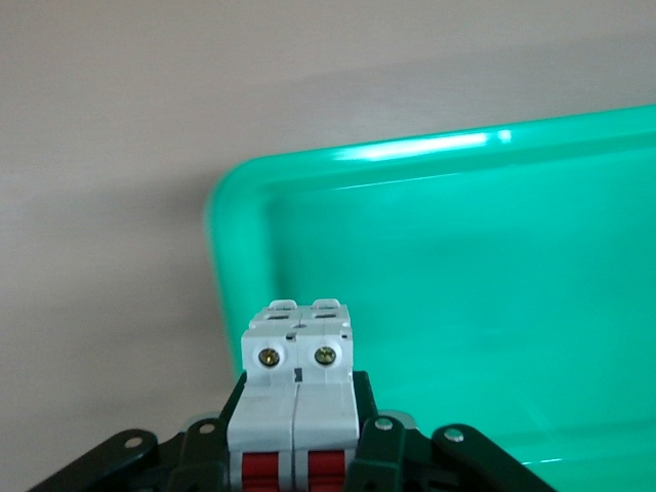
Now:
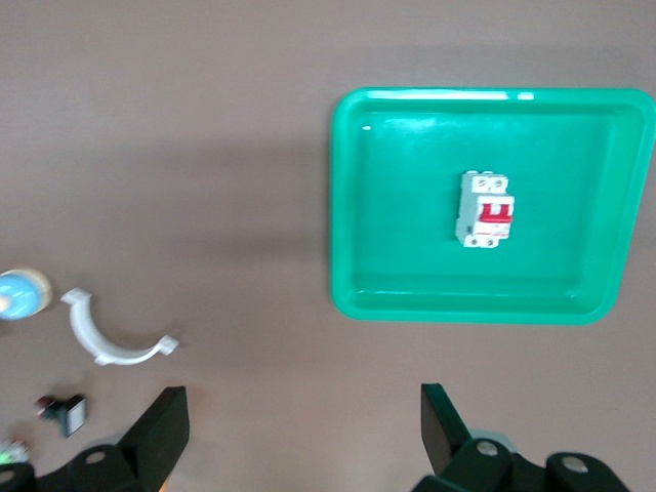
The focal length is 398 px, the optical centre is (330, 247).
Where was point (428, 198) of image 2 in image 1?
[408, 320]
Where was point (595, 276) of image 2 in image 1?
out of view
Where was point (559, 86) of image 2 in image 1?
[600, 107]
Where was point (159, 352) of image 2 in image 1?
out of view
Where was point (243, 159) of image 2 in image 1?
[84, 299]
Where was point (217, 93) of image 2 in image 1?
[18, 199]
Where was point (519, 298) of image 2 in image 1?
[588, 459]
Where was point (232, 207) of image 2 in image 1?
[81, 378]
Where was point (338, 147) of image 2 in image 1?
[233, 264]
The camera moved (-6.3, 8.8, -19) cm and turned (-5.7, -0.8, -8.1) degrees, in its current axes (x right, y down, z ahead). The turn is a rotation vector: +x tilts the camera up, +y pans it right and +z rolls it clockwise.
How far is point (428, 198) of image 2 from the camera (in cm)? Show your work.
Same point in image 1: (408, 320)
Lens distortion: small
Corrected for the turn = (408, 320) rotated by (5.7, 0.8, 8.1) degrees = (404, 290)
Shift in y = 290 − 198 = 92 px
Pixels from centre = 290 − 247 = 43 px
Depth = (focal length × move down − pixels from centre × move ahead) ÷ shift = (398 × 8.8 − 43 × (-19)) ÷ 92 = (3502.4 − (-817)) ÷ 92 = 4319.4 ÷ 92 = 46.9 cm
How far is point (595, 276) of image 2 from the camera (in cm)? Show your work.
Same point in image 1: out of view, so can't triangulate
Estimated depth ≈ 46.9 cm
